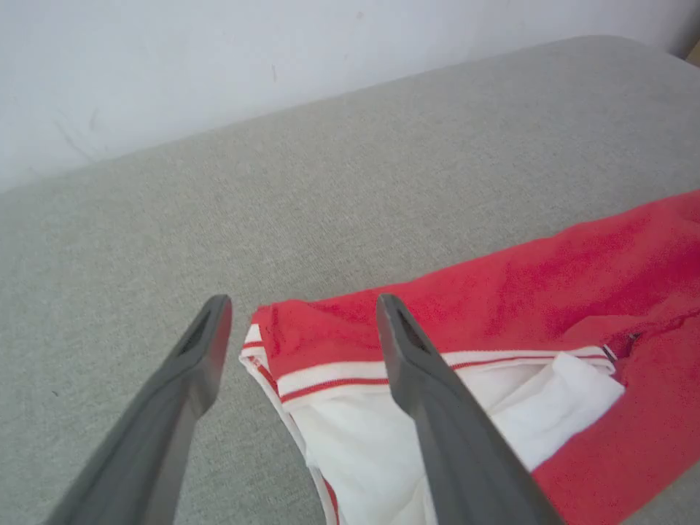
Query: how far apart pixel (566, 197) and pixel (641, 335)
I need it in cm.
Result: 11.7
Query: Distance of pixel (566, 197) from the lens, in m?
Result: 0.297
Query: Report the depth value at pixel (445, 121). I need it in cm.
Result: 35.9
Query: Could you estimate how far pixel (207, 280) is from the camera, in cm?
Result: 24.1
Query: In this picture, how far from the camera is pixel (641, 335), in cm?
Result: 23.2
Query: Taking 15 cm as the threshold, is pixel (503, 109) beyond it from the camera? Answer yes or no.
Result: yes
